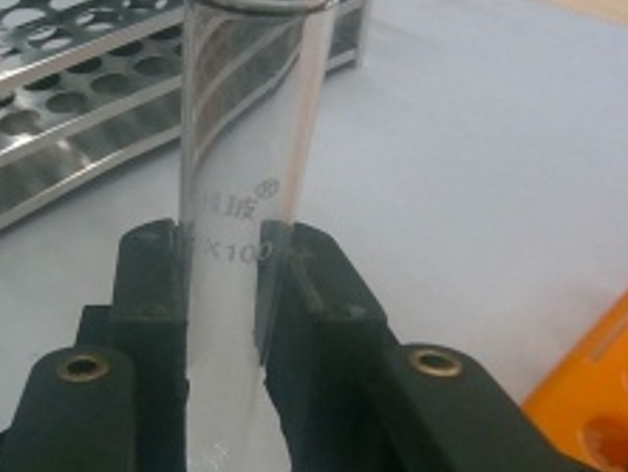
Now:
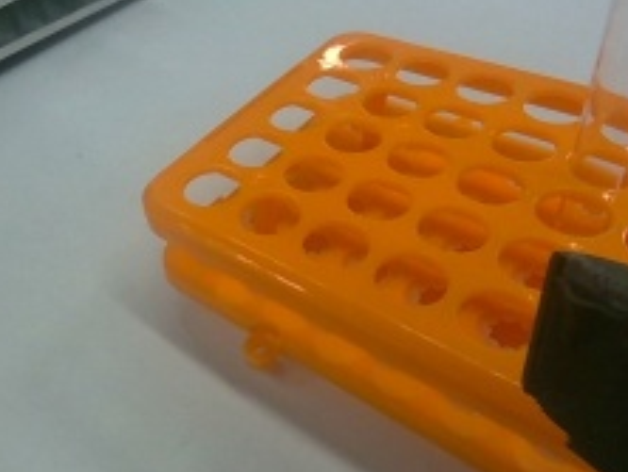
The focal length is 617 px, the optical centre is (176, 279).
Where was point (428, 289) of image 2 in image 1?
out of view
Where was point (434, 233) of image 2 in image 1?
out of view
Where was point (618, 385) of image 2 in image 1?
on the gripper
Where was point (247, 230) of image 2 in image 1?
out of view
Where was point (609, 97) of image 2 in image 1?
out of view
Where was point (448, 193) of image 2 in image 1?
out of view
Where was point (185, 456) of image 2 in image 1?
out of view
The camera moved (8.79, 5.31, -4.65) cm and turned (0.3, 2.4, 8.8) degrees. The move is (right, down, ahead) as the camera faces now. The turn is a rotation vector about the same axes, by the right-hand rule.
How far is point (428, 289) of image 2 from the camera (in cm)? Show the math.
Match in image 1: out of view, so can't triangulate
Depth by eye ≈ 15.8 cm
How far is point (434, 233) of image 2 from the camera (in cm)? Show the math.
Match in image 1: out of view, so can't triangulate
Depth by eye ≈ 16.9 cm
